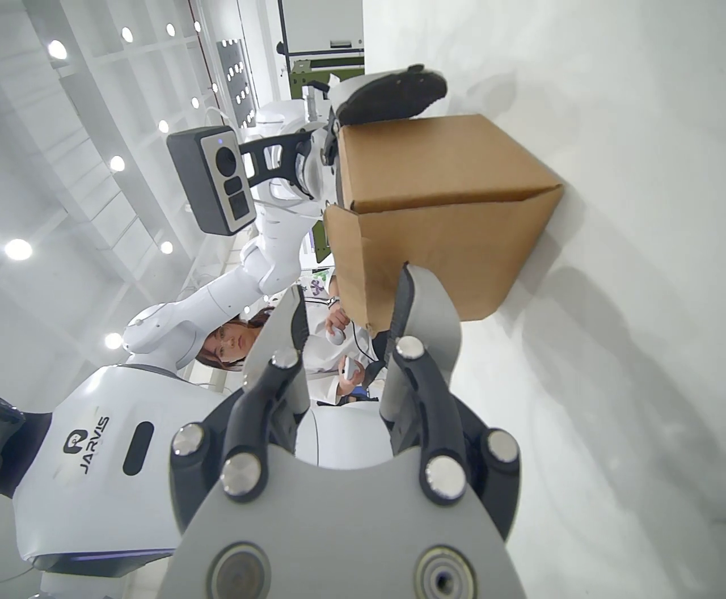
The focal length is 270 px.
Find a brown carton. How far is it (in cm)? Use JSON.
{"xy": [450, 196], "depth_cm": 9.8}
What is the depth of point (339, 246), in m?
0.121
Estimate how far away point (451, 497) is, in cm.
5.2
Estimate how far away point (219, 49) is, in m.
5.551
